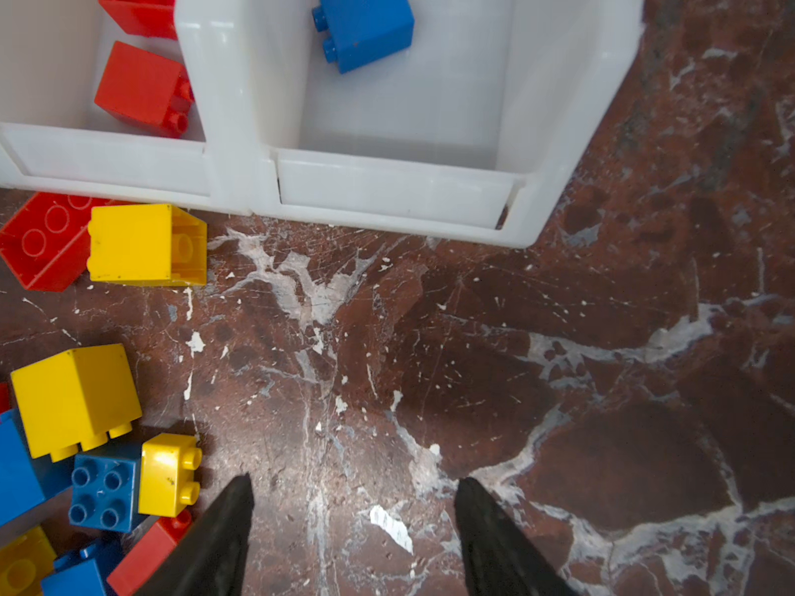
Sideways bump of the blue lego @ (x=12, y=481) with the gripper: trailing edge is right or left, camera view?
right
If a cursor moved straight across the picture from right to left, would it pass the red lego @ (x=144, y=92) before the blue lego @ (x=12, y=481)?
yes
Swinging the camera to the left, is the blue brick @ (x=105, y=477) lost from view later or earlier than the middle of the current shot?
later
